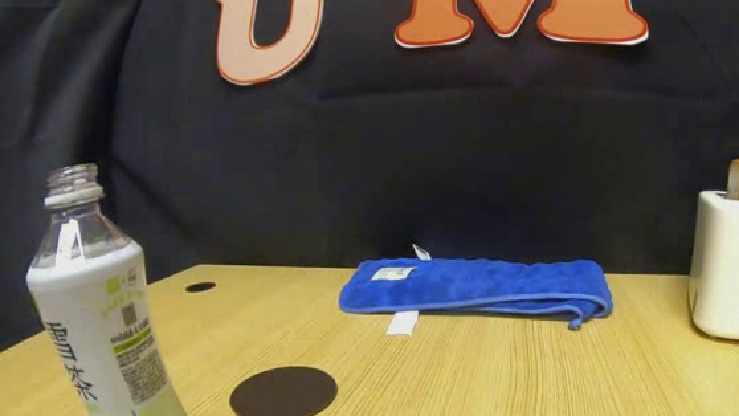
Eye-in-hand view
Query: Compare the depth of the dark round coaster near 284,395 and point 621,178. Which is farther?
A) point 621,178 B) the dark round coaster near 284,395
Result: A
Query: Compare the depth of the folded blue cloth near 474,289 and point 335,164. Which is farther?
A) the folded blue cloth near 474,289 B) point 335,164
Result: B
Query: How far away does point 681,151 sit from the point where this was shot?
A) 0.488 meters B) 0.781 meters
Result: A
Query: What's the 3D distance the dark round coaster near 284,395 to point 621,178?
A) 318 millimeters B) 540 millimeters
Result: B
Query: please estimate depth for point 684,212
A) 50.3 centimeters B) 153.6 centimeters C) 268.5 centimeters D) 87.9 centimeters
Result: A
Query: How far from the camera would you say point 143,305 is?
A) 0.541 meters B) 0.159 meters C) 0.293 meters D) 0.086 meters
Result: B
